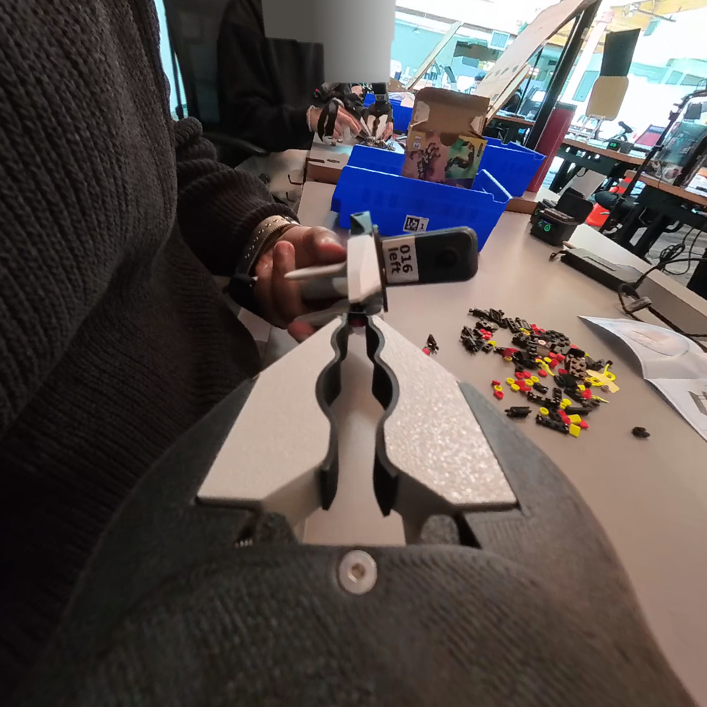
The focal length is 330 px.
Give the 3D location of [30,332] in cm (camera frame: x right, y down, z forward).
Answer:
(-9.8, -0.6, 10.1)

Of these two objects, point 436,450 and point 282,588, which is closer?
point 282,588

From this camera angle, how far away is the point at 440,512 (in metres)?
0.065

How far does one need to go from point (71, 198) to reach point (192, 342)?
5.06 inches

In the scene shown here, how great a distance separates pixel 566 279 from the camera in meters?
0.565

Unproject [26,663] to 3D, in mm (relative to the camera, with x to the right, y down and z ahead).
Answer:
(-116, 110, 121)

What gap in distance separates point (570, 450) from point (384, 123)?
41.17 inches

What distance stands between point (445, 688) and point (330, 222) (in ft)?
2.062

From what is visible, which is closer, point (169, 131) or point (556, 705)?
point (556, 705)

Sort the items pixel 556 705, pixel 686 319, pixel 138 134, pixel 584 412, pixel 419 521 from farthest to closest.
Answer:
pixel 686 319
pixel 584 412
pixel 138 134
pixel 419 521
pixel 556 705

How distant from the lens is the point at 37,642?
124mm

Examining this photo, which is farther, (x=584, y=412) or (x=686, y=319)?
(x=686, y=319)

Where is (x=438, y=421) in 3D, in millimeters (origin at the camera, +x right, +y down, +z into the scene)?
(21, 17, 81)

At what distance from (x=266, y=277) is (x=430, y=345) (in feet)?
0.625

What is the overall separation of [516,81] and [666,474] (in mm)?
1251

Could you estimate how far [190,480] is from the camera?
0.224ft

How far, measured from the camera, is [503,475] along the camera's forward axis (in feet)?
0.225

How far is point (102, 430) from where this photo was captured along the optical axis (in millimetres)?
157

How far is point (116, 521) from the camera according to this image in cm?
6.3

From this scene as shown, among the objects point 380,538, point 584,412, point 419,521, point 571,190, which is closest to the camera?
point 419,521

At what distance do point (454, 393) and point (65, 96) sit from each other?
0.156 metres

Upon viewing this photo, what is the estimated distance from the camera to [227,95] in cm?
95.8

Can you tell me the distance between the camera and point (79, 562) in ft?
0.456
